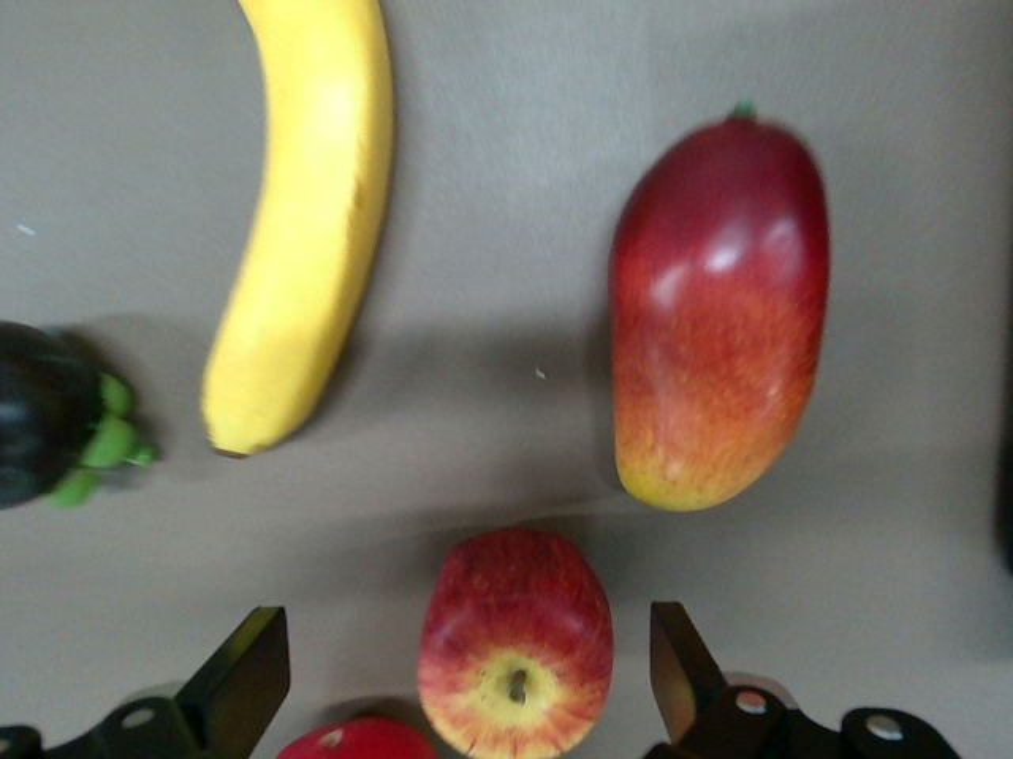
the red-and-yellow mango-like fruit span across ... 2.3 in
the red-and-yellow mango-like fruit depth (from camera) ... 6.4 in
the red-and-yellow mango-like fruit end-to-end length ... 4.4 in
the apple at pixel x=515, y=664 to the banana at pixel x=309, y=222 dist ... 5.8 in
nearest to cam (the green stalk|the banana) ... the banana
